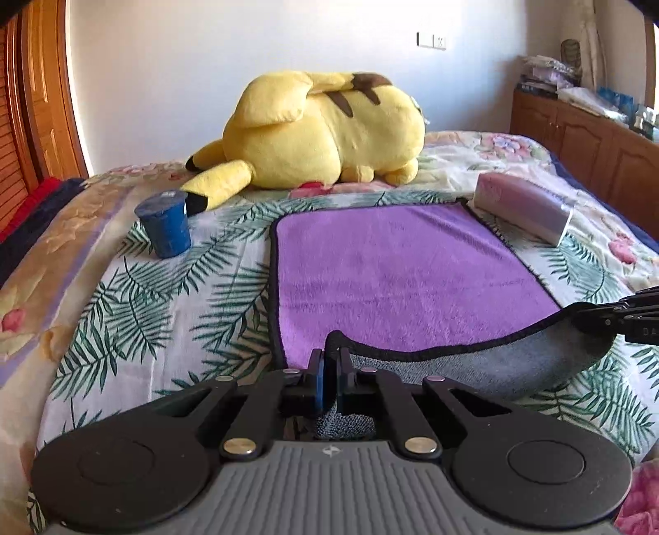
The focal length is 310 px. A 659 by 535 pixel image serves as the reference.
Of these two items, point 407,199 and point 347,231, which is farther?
point 407,199

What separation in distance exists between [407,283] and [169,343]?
0.23m

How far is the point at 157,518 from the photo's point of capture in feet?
0.11

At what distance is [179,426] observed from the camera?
0.205 feet

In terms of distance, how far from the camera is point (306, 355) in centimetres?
22.1

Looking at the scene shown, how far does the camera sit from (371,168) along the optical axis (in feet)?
1.81

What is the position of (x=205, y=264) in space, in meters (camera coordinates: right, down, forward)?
(-0.144, -0.024, 0.327)

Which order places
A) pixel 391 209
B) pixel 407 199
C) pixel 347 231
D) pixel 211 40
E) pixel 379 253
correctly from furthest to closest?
pixel 211 40
pixel 407 199
pixel 391 209
pixel 347 231
pixel 379 253

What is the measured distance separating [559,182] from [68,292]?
1.09 metres

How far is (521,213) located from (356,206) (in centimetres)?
25.0

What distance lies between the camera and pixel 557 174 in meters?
0.70

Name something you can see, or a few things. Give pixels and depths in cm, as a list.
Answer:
- yellow plush toy (324, 131): 49.2 cm
- blue cup (165, 226): 31.1 cm
- tissue pack (522, 209): 37.9 cm
- towel (404, 271): 30.3 cm
- bed (136, 312): 26.4 cm

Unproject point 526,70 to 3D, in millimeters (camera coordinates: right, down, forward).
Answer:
(1160, -1285, 1214)

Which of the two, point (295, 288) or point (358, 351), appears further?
point (295, 288)

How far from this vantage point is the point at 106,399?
18.4cm

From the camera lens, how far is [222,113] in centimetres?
128.9

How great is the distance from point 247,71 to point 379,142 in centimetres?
112.9

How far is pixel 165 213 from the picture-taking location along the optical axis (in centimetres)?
30.2
